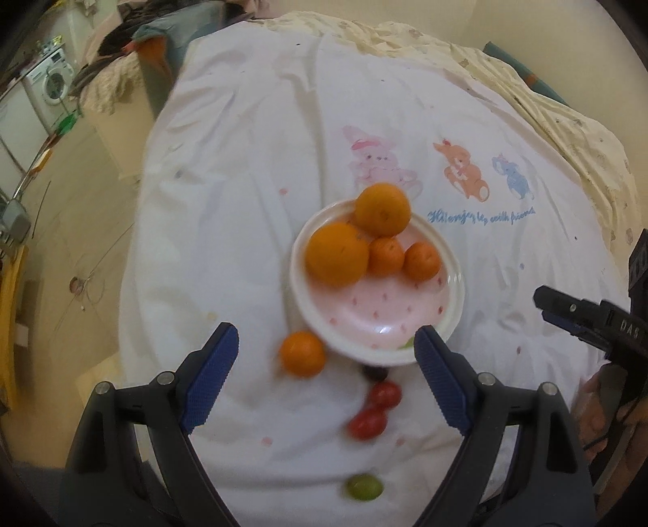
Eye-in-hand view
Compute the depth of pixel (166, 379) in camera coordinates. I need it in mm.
Approximately 66 mm.

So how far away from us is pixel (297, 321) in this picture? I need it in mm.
I'd say 237 mm.

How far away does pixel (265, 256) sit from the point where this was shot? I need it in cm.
Pixel (265, 256) sits about 25.6 cm away.

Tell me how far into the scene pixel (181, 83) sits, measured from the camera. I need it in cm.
Estimated at 28.4 cm.

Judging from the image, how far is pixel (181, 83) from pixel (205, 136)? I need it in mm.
Around 134 mm.

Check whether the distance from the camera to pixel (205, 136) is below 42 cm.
Yes.

